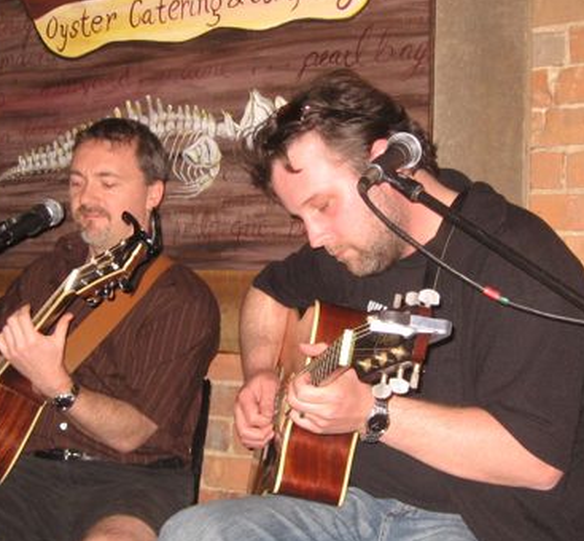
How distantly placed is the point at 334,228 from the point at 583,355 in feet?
1.74

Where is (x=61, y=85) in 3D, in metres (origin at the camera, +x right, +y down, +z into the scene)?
(-0.72, -0.58, 3.38)

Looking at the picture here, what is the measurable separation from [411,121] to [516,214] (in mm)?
377

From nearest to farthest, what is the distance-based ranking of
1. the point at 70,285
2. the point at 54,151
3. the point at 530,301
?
the point at 530,301 → the point at 70,285 → the point at 54,151

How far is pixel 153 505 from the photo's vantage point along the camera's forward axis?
242 centimetres

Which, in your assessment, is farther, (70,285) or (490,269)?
(70,285)

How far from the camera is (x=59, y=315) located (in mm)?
2613

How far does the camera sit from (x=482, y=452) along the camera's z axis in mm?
1842

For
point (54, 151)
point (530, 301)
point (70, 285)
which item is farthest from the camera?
point (54, 151)

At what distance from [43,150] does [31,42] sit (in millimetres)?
367

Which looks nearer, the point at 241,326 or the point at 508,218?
the point at 508,218

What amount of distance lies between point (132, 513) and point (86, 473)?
0.25 metres

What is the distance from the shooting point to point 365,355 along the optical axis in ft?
6.31

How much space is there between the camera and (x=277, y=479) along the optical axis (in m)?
2.06

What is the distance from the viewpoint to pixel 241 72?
303cm

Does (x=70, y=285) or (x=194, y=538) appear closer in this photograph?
(x=194, y=538)

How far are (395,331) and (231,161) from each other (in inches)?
51.2

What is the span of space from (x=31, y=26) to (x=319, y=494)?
2.06 metres

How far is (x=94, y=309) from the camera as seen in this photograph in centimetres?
268

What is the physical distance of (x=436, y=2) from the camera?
8.91ft

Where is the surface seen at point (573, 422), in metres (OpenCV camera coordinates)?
(0.48, 0.26, 1.86)

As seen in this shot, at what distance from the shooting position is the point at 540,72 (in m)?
2.59

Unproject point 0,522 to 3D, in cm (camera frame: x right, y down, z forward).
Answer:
(-65, 57, 240)
